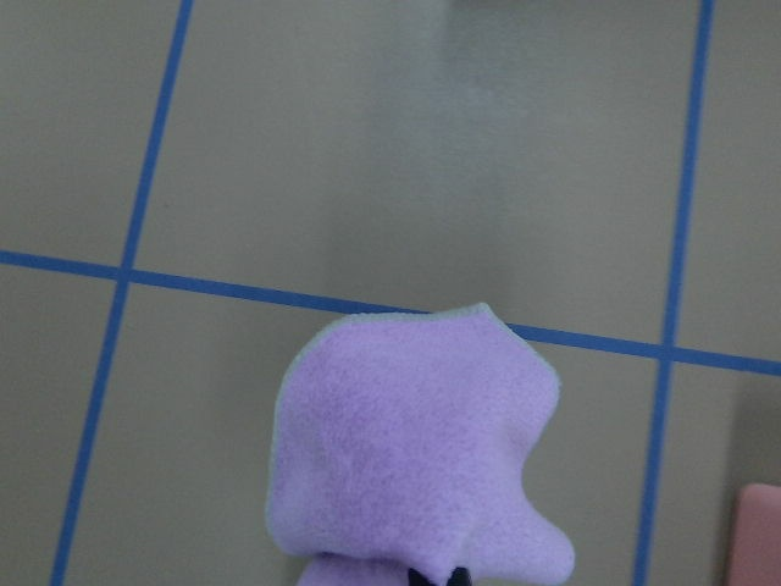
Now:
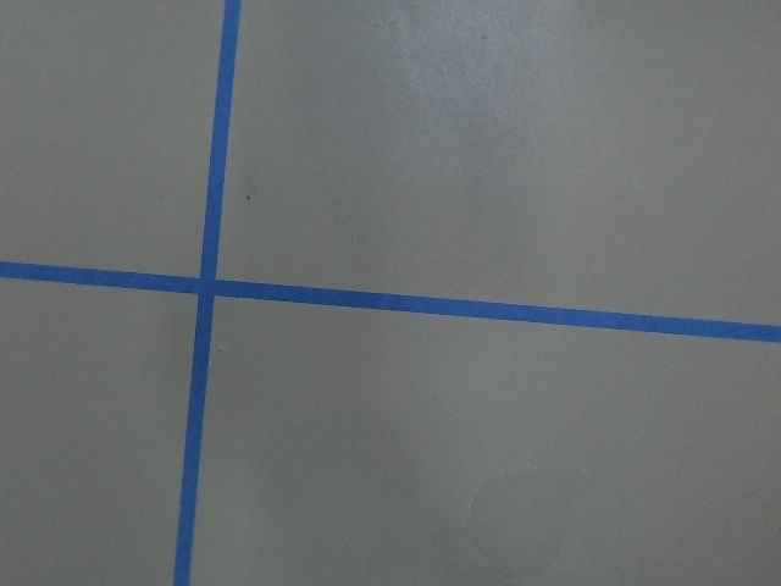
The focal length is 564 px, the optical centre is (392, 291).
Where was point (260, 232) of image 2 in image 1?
[171, 234]
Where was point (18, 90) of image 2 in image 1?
out of view
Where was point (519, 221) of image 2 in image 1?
[377, 239]
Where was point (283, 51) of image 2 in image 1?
[207, 98]
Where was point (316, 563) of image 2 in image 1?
[183, 513]
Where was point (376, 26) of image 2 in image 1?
[280, 84]
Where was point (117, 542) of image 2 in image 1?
[22, 481]
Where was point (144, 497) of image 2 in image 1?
[49, 444]
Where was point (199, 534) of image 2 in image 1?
[89, 479]
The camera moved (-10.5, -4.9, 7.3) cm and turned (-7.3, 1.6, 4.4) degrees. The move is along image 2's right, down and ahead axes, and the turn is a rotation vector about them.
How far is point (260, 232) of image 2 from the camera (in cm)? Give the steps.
Match in image 1: (171, 234)
Lens distortion: small
Corrected for the turn = (171, 234) rotated by (7.3, -1.6, -4.4) degrees = (141, 177)
Parallax in x = 141 - 260 = -119 px
Pixels from centre = 141 - 392 = -251 px
Depth = (focal length * move right - pixels from centre * move ahead) / parallax = (564 * (-10.5) - (-251) * 7.3) / (-119) = (-5922 - (-1832.3)) / (-119) = -4089.7 / (-119) = 34.4 cm
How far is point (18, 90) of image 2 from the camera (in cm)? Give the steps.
Match in image 1: out of view, so can't triangulate
Depth ~ 34.9 cm
